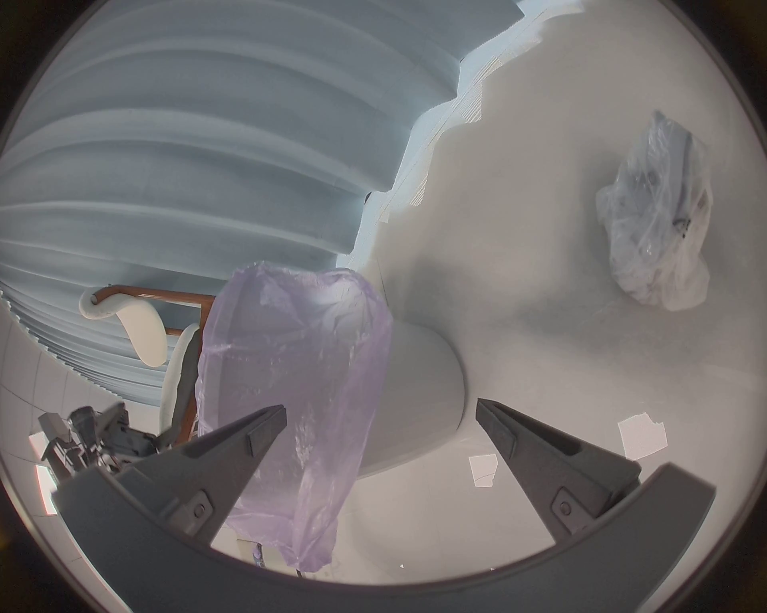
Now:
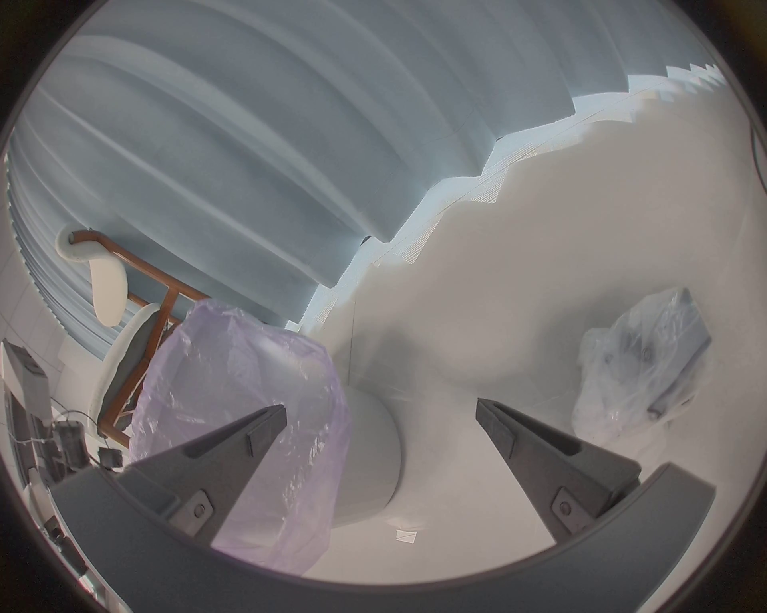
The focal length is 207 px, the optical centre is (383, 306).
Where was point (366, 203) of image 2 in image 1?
[356, 159]
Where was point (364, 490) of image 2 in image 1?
[435, 415]
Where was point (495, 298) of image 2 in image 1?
[508, 199]
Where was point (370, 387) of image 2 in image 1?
[414, 325]
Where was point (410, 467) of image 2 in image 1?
[474, 385]
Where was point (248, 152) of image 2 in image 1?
[229, 156]
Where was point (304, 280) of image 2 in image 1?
[322, 255]
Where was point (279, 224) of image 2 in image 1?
[281, 209]
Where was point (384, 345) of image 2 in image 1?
[416, 283]
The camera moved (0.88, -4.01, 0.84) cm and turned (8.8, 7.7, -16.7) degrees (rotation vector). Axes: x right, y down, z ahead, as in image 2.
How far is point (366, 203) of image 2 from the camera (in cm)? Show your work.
Same point in image 1: (356, 159)
Lens distortion: too large to triangulate
Depth ≈ 36.6 cm
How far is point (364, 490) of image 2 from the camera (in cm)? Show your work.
Same point in image 1: (435, 415)
Lens distortion: too large to triangulate
Depth ≈ 16.1 cm
